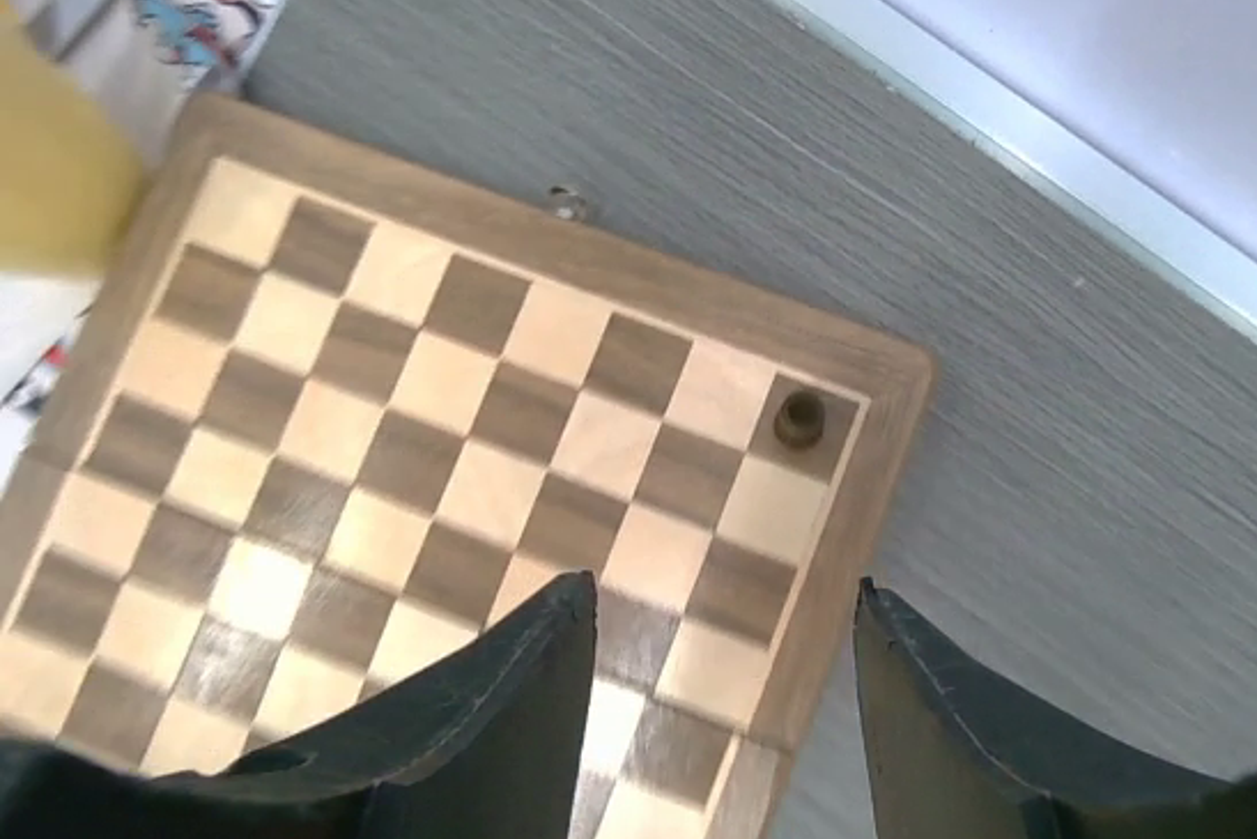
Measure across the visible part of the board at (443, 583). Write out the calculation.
Real size ≈ 28.7 cm
Edges: (39, 427), (806, 724)
Apparent size = √((806 - 39)² + (724 - 427)²) = 822 px
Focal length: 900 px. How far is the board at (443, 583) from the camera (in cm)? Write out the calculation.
Depth = focal length × real size / apparent size = 900 × 28.7 / 822 = 31.4 cm
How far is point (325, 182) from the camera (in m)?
0.321
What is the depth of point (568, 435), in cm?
31.0
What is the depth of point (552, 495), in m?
0.308
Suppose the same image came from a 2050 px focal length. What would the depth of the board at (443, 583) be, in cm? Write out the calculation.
Depth = focal length × real size / apparent size = 2050 × 28.7 / 822 = 71.6 cm
